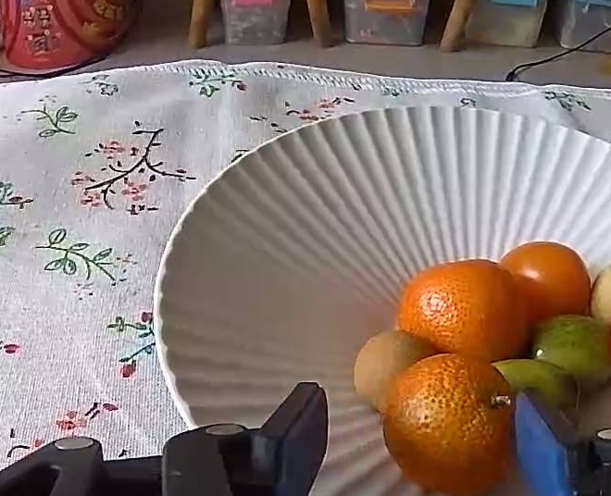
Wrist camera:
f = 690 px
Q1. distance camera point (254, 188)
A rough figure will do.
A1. It's about 243 mm away.

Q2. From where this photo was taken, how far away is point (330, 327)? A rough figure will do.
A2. 223 mm, roughly.

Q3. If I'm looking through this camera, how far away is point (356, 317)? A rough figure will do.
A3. It's about 230 mm away.

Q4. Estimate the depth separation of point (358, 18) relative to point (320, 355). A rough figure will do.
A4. It's 941 mm deeper.

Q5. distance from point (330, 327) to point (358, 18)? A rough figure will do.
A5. Close to 1024 mm.

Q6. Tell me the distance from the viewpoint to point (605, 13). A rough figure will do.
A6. Around 1141 mm.

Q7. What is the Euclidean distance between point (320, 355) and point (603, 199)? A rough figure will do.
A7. Straight line: 133 mm.

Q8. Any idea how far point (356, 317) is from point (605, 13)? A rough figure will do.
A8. 1150 mm or so.

